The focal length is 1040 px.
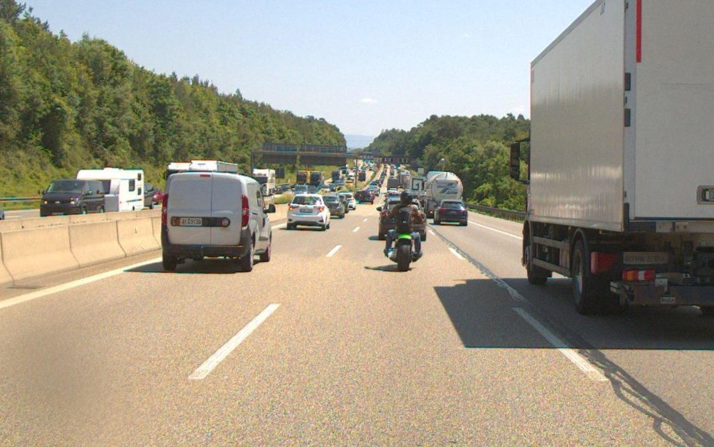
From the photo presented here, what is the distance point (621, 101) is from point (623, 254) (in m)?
2.11

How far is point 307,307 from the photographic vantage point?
565 inches

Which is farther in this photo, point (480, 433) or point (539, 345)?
point (539, 345)

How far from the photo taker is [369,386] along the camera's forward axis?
27.5ft

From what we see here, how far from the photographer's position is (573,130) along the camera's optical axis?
1469cm

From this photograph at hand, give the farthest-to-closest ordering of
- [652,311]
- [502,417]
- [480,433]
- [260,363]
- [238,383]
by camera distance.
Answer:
[652,311]
[260,363]
[238,383]
[502,417]
[480,433]

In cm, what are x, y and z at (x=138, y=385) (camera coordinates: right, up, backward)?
(-174, -123, -846)

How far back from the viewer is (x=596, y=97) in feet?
42.8

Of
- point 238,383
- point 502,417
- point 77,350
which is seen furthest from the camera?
point 77,350

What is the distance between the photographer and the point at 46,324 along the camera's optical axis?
12.3 meters

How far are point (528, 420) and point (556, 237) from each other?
10.0 meters

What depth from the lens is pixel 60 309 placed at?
45.5ft

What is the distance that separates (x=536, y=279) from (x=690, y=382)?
1028 cm

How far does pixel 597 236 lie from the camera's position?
13276 mm

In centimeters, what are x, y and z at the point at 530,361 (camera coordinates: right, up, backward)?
(165, -124, -977)

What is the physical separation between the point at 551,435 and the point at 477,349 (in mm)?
3813

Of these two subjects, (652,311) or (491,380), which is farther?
(652,311)

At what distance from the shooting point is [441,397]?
314 inches

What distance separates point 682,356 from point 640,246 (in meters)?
3.17

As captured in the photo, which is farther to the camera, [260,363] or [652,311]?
[652,311]

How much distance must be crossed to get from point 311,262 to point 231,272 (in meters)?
3.52

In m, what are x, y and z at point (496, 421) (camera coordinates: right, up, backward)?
(0.97, -1.30, -7.15)

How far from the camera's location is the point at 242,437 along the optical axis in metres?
6.73
